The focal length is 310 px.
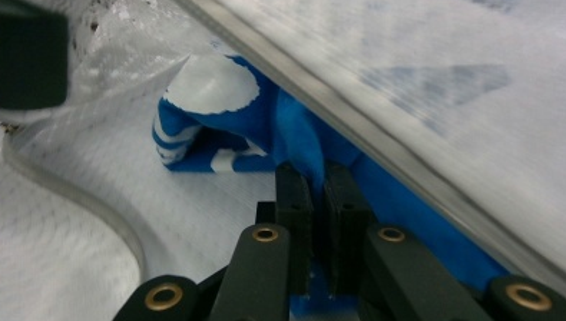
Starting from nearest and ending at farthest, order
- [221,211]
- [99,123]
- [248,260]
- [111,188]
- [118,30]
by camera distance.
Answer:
[248,260]
[221,211]
[111,188]
[99,123]
[118,30]

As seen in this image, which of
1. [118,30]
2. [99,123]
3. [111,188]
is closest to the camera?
[111,188]

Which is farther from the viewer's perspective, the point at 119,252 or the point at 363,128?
the point at 119,252

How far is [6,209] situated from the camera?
13.6 cm

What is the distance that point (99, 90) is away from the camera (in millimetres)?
178

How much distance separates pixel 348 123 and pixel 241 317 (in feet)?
0.19

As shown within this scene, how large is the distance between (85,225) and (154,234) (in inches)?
1.22

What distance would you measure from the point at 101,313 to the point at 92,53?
0.15m

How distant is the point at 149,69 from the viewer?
0.18 m

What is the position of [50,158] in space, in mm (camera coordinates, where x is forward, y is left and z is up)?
(152, 114, 1)

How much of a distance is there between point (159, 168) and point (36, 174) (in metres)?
0.06

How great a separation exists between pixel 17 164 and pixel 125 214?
6.6cm

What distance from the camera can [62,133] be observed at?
0.530ft

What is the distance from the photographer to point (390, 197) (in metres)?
0.10

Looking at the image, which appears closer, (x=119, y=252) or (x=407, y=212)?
(x=407, y=212)

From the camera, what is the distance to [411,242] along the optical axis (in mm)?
68

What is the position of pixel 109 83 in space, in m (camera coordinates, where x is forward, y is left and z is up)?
(0.180, 0.101, 0.045)

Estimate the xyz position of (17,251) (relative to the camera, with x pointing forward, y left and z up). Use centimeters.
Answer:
(12.5, 10.8, -3.7)

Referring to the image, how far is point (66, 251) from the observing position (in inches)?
4.89

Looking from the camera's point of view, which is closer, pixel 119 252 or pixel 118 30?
pixel 119 252

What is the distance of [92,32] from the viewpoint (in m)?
0.19

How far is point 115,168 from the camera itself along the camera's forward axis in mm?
148
